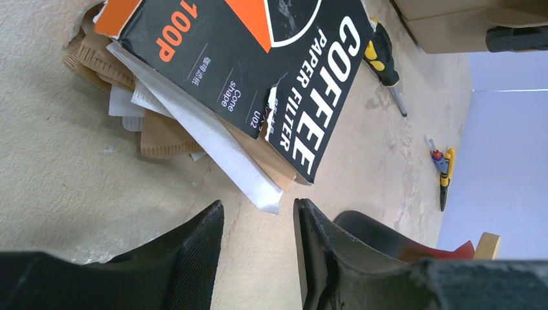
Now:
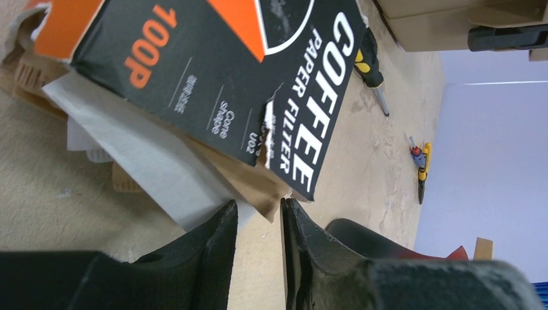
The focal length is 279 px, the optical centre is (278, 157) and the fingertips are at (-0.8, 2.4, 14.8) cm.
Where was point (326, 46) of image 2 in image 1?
[331, 45]
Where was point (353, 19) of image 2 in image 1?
[359, 22]
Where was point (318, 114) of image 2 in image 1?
[322, 105]
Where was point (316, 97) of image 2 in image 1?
[320, 89]
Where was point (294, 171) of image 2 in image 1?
[294, 151]
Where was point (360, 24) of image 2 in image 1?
[367, 27]
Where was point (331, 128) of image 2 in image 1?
[335, 120]
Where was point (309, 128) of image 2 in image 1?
[311, 116]
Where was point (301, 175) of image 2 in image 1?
[301, 157]
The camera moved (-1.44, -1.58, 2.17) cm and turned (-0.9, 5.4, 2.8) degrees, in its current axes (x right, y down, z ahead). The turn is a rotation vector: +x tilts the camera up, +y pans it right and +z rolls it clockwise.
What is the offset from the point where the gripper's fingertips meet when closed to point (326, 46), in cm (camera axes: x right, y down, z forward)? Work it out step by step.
Match in image 1: (331, 45)
Lens distortion: small
Corrected for the turn = (331, 45) rotated by (0.9, -5.4, -2.8) degrees = (299, 39)
Disparity in x = 299 - 326 = -27 px
Pixels from centre = 299 - 278 = 21 px
Depth = (focal length × move right - pixels from centre × move ahead) / disparity = (279 × (-1.44) - 21 × 2.17) / (-27) = (-401.76 - 45.57) / (-27) = -447.33 / (-27) = 16.6 cm
Right of the camera = (x - centre x) × depth / focal length = (326 - 278) × 16.6 / 279 = 2.9 cm
Down from the camera = (y - centre y) × depth / focal length = (46 - 157) × 16.6 / 279 = -6.6 cm
From the fingertips = (right, down, depth) - fingertips = (2.9, -6.6, 16.6) - (-0.8, 2.4, 14.8) = (3.7, -9.0, 1.8) cm
Is that point where the fingertips would close? no
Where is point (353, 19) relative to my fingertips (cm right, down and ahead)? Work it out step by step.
Match in image 1: (359, 22)
Lens distortion: small
Corrected for the turn = (359, 22) rotated by (0.9, -5.4, -2.8) degrees = (325, 16)
Disparity in x = 325 - 353 = -28 px
Pixels from centre = 325 - 278 = 47 px
Depth = (focal length × move right - pixels from centre × move ahead) / disparity = (279 × (-1.44) - 47 × 2.17) / (-28) = (-401.76 - 101.99) / (-28) = -503.75 / (-28) = 18.0 cm
Right of the camera = (x - centre x) × depth / focal length = (353 - 278) × 18.0 / 279 = 4.8 cm
Down from the camera = (y - centre y) × depth / focal length = (19 - 157) × 18.0 / 279 = -8.9 cm
From the fingertips = (right, down, depth) - fingertips = (4.8, -8.9, 18.0) - (-0.8, 2.4, 14.8) = (5.6, -11.3, 3.2) cm
Is that point where the fingertips would close? no
